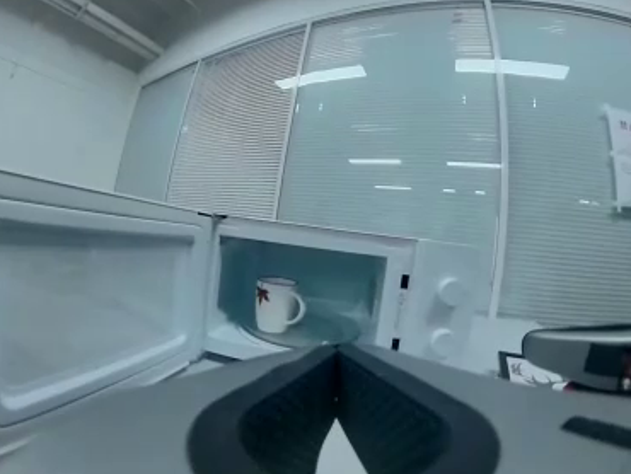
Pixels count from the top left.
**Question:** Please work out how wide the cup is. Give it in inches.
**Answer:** 3.5

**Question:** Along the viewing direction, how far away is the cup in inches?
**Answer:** 17.2

